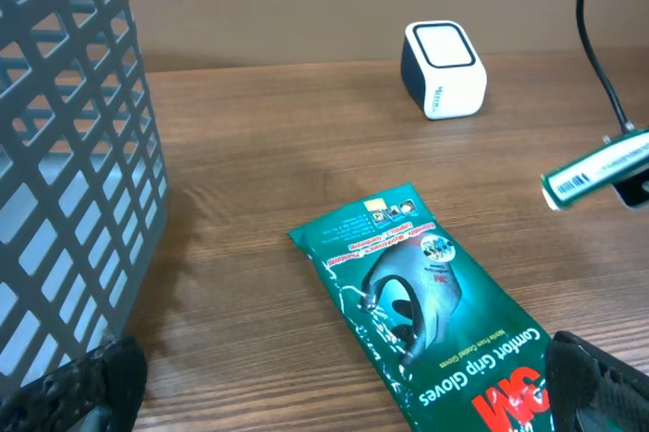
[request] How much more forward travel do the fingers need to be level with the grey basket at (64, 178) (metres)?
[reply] 0.111 metres
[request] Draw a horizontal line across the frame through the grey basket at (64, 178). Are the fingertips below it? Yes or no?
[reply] yes
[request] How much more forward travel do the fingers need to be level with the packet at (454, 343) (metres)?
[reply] 0.147 metres
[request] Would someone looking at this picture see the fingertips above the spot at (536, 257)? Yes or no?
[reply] no
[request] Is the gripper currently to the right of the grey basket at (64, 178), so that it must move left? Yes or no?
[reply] yes
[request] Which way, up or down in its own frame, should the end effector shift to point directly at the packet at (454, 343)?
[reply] down
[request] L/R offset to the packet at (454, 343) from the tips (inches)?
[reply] right: 3.1 inches
